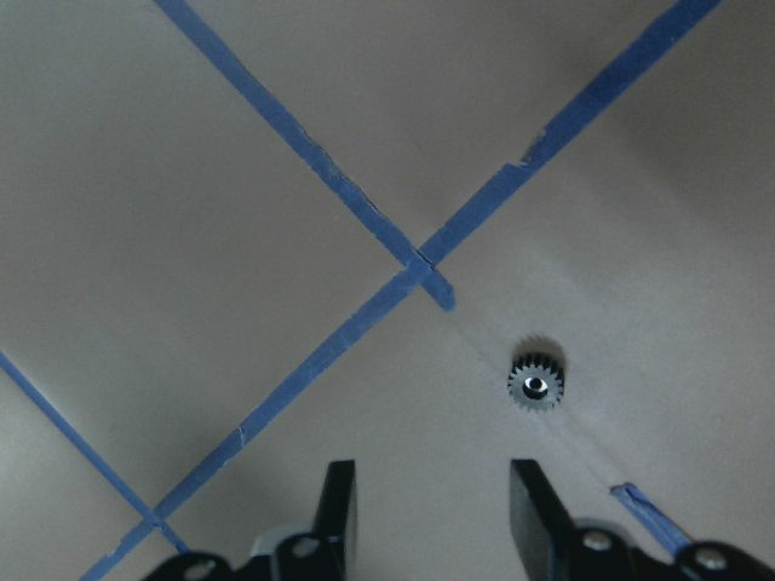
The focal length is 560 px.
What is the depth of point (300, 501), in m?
0.295
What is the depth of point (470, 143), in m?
0.209
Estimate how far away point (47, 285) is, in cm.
30.5
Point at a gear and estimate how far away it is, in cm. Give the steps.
Location: (537, 380)
Endpoints: (509, 381), (563, 381)
Apparent span = 563 - 509 = 54 px
Real span ≈ 2.2 cm
Distance from the camera = focal length · real span / apparent span = 560 · 2.2 / 54 = 22.8 cm
